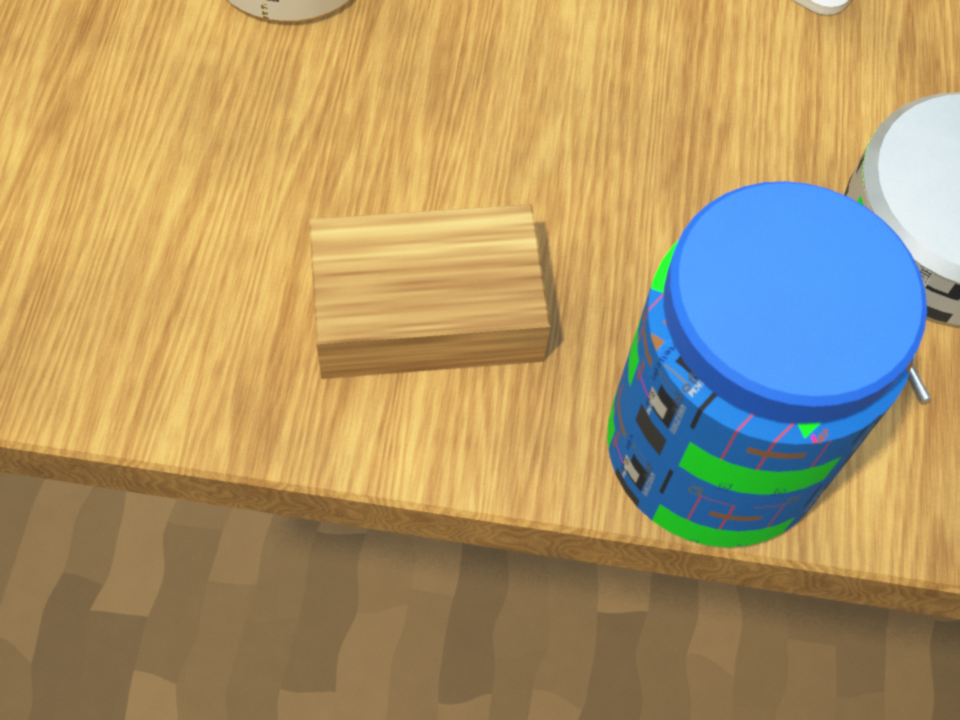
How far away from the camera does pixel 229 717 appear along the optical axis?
1.305 m

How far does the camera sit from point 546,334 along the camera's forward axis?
446mm

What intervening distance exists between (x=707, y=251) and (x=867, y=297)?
44 mm

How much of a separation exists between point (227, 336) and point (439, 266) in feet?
0.264

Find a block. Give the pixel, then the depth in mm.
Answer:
[427, 291], 445 mm

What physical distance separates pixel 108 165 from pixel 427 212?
0.129 metres

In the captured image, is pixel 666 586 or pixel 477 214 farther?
pixel 666 586

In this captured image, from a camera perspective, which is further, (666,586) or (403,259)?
(666,586)

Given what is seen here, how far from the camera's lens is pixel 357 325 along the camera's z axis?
0.438 meters

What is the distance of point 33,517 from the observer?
1387 mm

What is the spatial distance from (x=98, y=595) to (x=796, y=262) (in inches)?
44.83

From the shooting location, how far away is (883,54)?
53.6cm

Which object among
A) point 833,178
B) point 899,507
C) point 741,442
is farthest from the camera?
point 833,178

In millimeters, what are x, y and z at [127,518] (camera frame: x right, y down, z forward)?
(-374, 168, 1392)

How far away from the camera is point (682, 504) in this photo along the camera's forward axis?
410mm

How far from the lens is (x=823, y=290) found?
35.3 cm

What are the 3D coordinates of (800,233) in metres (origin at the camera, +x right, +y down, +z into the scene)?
(0.088, -0.035, 0.360)

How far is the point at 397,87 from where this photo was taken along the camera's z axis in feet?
1.696
